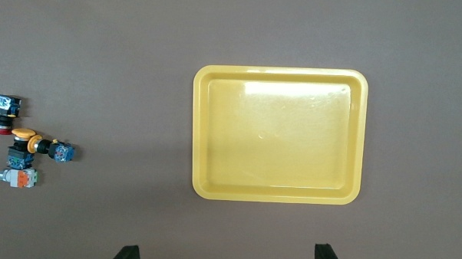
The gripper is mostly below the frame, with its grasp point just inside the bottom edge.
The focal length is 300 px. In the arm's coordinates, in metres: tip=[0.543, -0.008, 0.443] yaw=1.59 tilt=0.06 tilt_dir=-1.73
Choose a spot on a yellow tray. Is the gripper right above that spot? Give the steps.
Yellow tray: at (201, 142)
Going straight down, the gripper lands at: (252, 148)
Gap right in the image ≈ -0.101 m
Gap up in the image ≈ 0.015 m
Image right, in the arm's axes = (cos(yaw), sin(yaw)) = (cos(1.59), sin(1.59)) = (-0.019, 1.000)
Image up, in the arm's axes = (-sin(yaw), cos(yaw)) = (-1.000, -0.019)
Move = gap right × image right + gap up × image up = -0.101 × (-0.019, 1.000) + 0.015 × (-1.000, -0.019) = (-0.013, -0.101) m
Goal = tip + move = (0.543, -0.008) + (-0.013, -0.101) = (0.530, -0.109) m
Distance to move = √((-0.013)² + (-0.101)²) = 0.102 m
Lined up (within 0.02 m)? 0.102 ≥ 0.02, so no
